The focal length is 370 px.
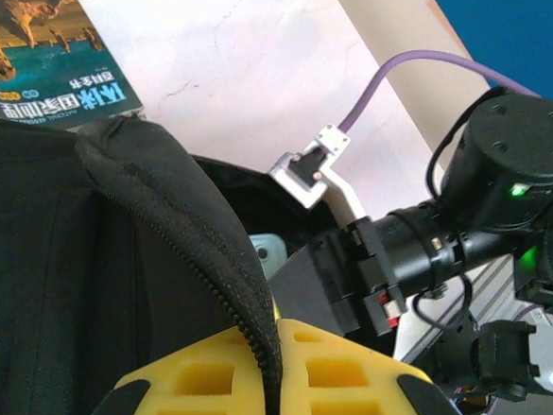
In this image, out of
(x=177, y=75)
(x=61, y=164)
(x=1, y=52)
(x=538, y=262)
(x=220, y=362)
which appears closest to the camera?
(x=220, y=362)

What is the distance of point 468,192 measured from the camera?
0.694ft

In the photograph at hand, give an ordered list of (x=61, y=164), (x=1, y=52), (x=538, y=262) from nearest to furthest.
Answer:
(x=538, y=262) < (x=61, y=164) < (x=1, y=52)

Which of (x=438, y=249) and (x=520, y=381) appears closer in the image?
(x=438, y=249)

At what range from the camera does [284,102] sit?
1.922 ft

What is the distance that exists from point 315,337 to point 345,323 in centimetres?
15.9

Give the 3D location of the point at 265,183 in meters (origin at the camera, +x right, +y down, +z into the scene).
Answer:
(-0.008, -0.017, 0.263)

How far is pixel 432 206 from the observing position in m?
0.26

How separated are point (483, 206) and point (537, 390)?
14.26 inches

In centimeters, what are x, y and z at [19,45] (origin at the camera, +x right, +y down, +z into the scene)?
(-28.9, -18.2, 40.3)

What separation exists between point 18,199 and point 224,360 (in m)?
0.26

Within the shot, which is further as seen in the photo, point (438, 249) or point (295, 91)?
point (295, 91)

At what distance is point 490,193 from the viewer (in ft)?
0.66

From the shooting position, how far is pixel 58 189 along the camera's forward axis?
0.27 m

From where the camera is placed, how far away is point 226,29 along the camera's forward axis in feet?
1.90

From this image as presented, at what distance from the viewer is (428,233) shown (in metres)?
0.24

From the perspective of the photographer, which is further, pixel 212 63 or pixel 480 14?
pixel 480 14

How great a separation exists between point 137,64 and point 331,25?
0.41m

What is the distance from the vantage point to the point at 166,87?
1.613 feet

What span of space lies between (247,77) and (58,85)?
263 mm

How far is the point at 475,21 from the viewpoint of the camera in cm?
64.6

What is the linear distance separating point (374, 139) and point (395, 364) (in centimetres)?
62.9

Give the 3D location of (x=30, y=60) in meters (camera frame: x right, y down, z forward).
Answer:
(-0.277, -0.165, 0.405)
